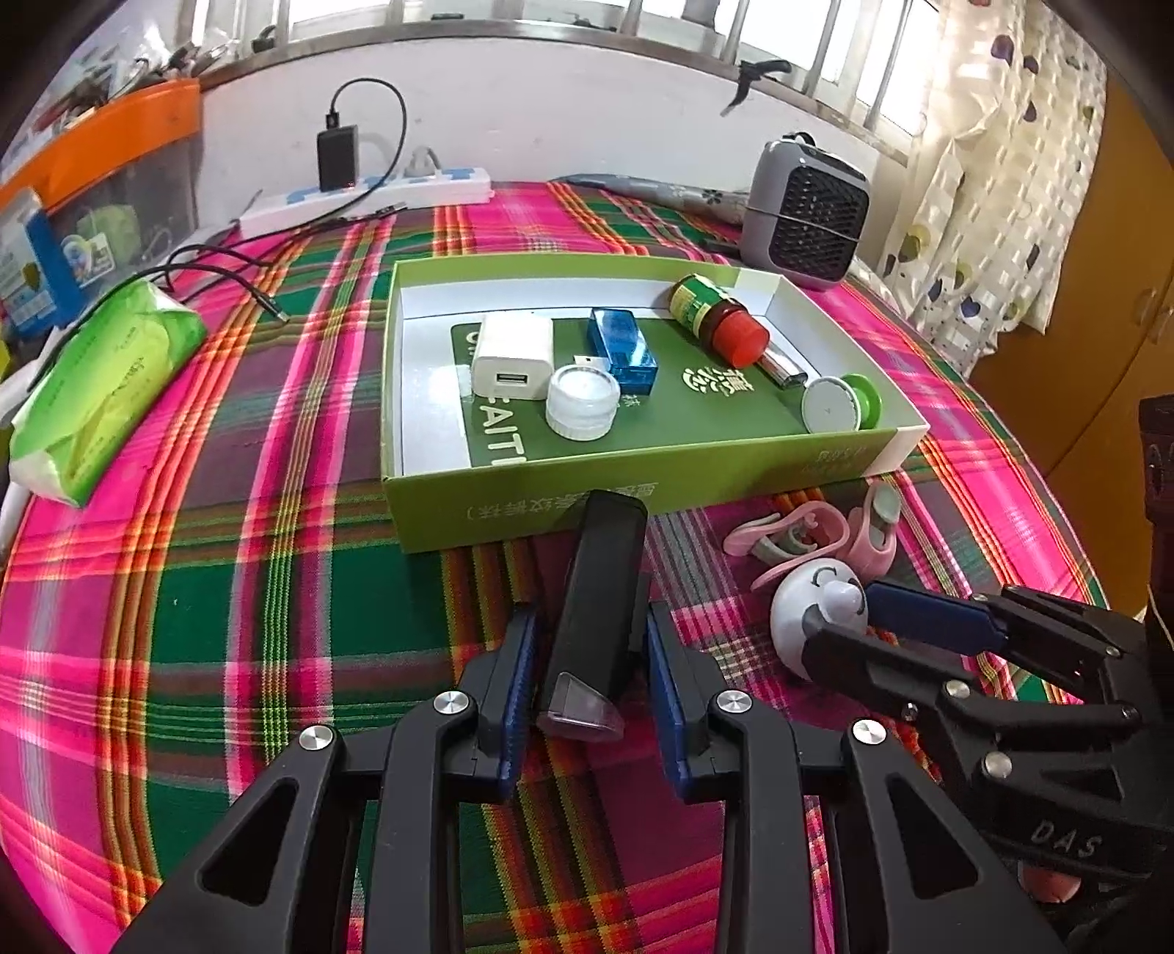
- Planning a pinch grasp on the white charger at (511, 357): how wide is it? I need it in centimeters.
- About 3.1 cm
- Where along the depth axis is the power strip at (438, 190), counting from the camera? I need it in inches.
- About 13.3 in
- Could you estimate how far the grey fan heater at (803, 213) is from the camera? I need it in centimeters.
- About 28.8 cm
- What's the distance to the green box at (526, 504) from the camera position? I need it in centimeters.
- About 13.1 cm
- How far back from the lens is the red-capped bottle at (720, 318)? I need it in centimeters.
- About 21.4 cm
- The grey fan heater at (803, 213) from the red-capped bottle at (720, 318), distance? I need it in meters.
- About 0.196 m
